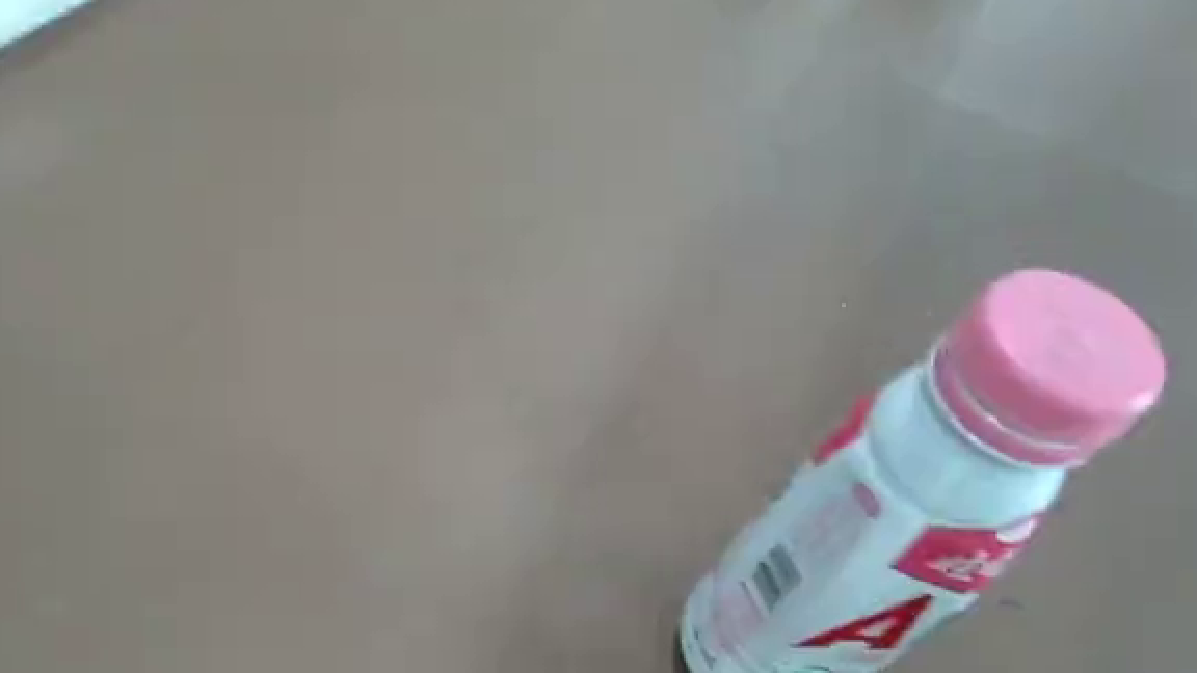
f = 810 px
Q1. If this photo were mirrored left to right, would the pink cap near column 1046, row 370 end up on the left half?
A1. yes

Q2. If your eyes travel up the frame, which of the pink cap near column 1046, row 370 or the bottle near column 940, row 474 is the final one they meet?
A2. the pink cap

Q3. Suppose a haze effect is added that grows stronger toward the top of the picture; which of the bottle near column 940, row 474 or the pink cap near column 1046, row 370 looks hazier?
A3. the pink cap

